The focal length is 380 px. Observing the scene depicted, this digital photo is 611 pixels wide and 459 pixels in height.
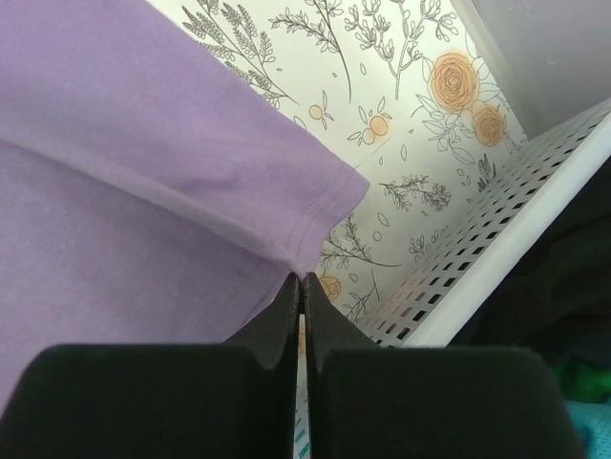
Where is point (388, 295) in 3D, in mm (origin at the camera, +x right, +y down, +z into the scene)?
(54, 41, 247)

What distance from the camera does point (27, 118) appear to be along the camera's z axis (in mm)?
178

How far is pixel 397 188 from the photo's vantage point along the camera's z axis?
9.58 inches

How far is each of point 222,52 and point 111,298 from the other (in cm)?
14.5

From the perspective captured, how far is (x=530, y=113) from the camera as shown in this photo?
28.2cm

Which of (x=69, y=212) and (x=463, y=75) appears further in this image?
(x=463, y=75)

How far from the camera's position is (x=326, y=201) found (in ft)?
0.716

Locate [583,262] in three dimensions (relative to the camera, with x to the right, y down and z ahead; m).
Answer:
(0.099, 0.010, 0.131)

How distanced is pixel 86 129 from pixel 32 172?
0.110 feet

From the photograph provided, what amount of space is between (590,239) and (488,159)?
14.3cm

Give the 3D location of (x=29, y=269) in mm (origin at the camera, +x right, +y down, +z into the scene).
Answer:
(-139, 18, 186)

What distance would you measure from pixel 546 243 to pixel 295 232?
121mm

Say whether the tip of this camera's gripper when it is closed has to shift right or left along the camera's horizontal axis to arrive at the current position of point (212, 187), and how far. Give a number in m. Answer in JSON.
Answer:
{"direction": "left", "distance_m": 0.048}

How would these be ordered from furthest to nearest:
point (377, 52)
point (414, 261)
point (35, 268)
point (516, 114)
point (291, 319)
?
1. point (516, 114)
2. point (414, 261)
3. point (377, 52)
4. point (35, 268)
5. point (291, 319)

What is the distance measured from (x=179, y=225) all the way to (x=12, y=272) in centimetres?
8.3

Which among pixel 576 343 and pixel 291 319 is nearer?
pixel 291 319

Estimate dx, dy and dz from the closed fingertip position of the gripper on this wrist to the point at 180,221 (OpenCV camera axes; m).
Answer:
(-0.066, -0.026, 0.054)

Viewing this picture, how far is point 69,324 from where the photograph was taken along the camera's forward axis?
0.193 metres

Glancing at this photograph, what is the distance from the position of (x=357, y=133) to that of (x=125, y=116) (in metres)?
0.130

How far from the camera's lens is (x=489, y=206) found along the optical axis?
0.722 feet

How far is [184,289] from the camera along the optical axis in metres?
0.206

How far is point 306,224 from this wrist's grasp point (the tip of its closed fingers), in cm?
7.1

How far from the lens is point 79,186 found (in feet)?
0.622

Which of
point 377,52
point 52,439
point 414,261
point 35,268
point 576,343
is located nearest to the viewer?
point 52,439

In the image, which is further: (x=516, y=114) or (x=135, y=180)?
(x=516, y=114)

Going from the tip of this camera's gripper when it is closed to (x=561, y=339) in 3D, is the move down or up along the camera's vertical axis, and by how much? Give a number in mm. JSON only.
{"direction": "down", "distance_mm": 18}

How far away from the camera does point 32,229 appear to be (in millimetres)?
185
